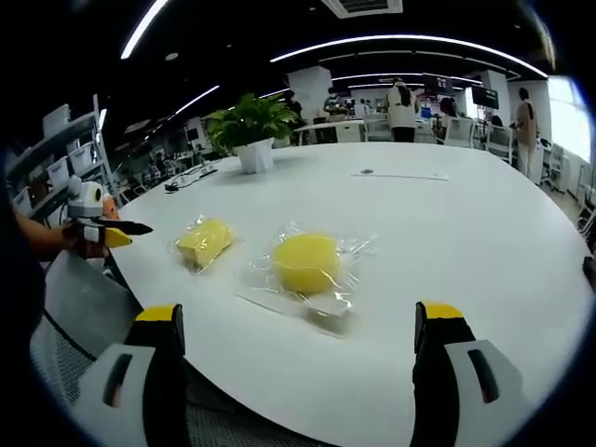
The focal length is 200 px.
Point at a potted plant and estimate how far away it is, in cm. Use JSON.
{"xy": [245, 129], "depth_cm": 67.4}
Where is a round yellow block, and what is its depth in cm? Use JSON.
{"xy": [304, 260], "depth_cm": 22.0}
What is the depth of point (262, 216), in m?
0.424
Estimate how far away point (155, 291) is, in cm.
25.7
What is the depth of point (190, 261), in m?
0.316
